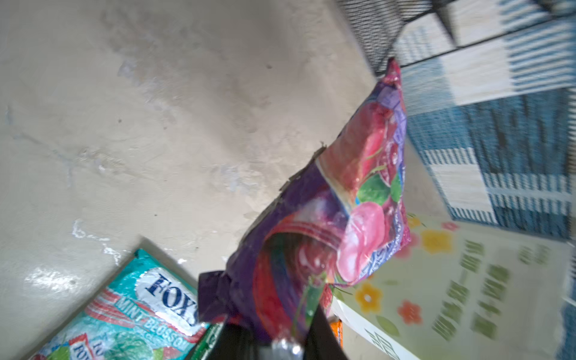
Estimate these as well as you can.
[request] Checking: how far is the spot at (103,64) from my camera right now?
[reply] ~20.7 centimetres.
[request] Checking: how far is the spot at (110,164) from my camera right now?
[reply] ~21.4 centimetres.
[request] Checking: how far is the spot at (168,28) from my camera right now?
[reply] ~23.6 centimetres.
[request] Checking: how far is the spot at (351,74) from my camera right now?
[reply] ~41.0 centimetres.
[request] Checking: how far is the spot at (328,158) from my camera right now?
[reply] ~7.6 centimetres.
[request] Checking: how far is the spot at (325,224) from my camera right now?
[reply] ~6.6 centimetres.
